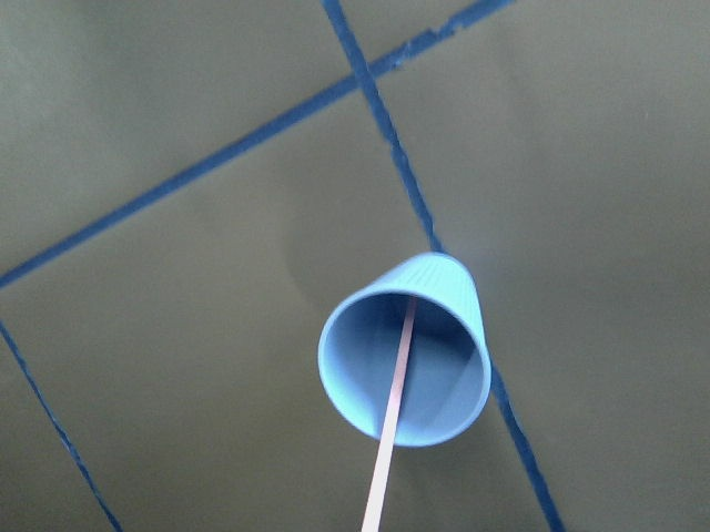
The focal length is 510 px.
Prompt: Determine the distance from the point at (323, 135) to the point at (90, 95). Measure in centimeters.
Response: ~18.1 centimeters

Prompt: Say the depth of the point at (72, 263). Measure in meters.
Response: ~0.422 meters

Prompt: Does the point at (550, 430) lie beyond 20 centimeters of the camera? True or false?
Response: true

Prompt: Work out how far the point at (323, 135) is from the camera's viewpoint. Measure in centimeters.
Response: ~33.3 centimeters

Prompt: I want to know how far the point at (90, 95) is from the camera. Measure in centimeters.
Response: ~37.3 centimeters

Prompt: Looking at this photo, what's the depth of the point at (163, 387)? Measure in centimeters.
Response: ~43.1 centimeters

